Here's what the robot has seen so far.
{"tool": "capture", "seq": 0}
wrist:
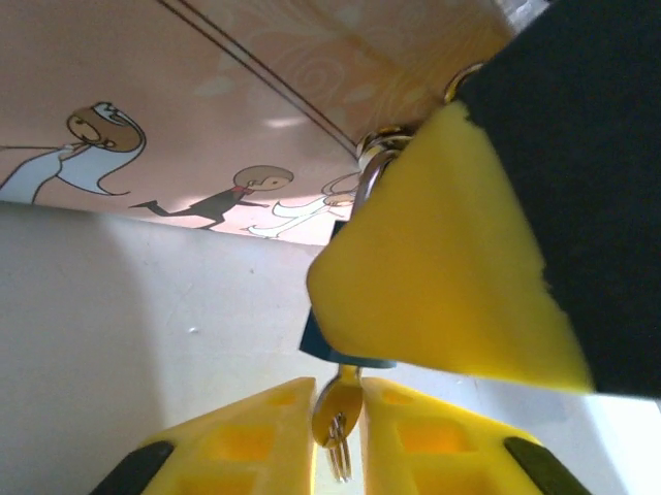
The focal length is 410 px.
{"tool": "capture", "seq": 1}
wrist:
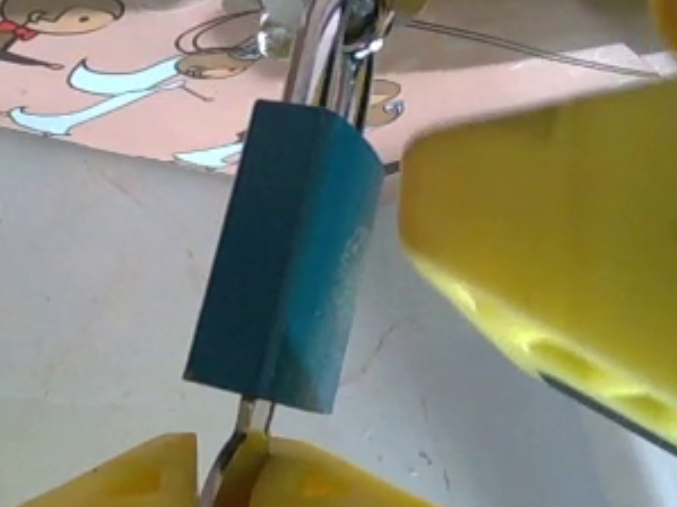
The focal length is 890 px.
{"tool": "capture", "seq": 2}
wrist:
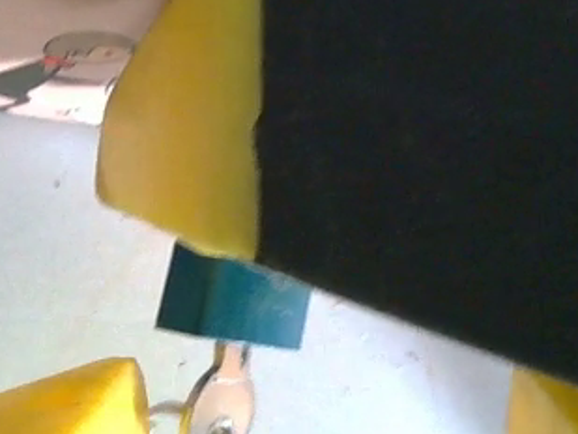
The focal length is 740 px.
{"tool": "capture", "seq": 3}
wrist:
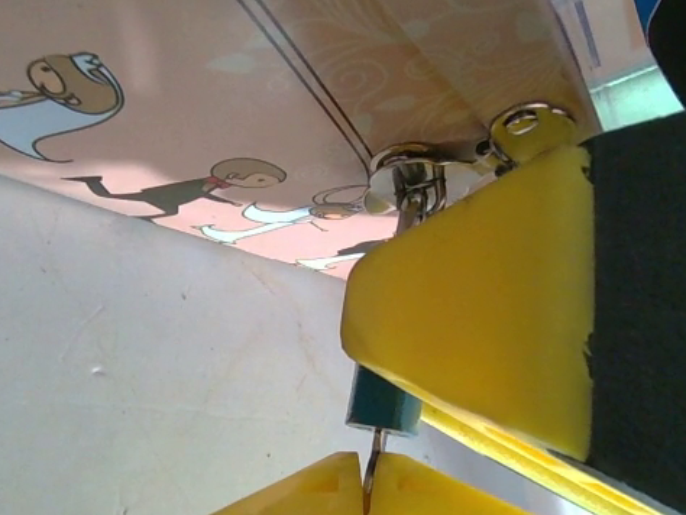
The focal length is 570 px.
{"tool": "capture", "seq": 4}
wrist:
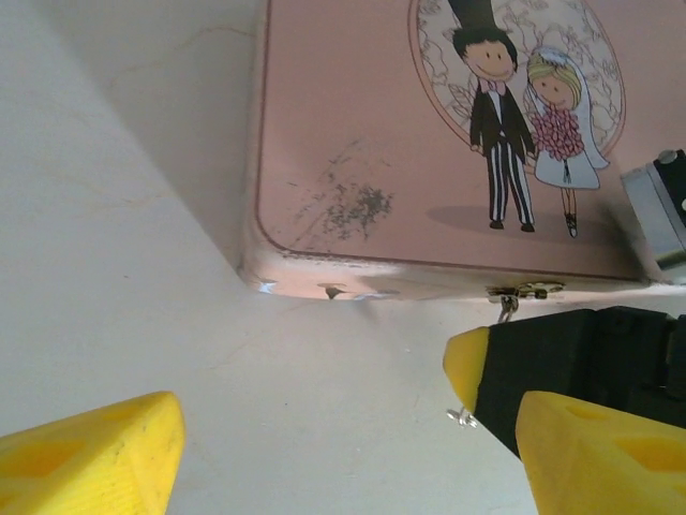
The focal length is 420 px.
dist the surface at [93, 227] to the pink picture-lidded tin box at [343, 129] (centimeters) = 13.3
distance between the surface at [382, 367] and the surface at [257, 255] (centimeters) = 11.7
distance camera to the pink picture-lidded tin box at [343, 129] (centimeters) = 15.7
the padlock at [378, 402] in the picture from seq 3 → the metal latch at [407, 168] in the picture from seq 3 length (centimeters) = 3.7
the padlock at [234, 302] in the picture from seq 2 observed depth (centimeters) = 8.4
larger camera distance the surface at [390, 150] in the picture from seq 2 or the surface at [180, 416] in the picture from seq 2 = surface at [180, 416] in the picture from seq 2
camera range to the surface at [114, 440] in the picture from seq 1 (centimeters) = 12.4
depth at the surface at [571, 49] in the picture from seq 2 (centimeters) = 5.2
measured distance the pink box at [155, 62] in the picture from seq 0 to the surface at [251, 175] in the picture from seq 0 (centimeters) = 3.1
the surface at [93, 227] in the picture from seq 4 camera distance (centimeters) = 20.2
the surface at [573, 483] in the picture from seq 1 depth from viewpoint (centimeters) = 28.0
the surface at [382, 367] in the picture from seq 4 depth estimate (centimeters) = 23.2
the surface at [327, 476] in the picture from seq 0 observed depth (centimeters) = 11.1
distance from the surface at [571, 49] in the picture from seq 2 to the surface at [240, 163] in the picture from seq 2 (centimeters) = 3.2
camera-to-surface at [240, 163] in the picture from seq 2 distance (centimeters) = 7.0
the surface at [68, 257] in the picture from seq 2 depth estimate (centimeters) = 13.2
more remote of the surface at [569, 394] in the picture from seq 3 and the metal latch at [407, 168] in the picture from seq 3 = metal latch at [407, 168] in the picture from seq 3
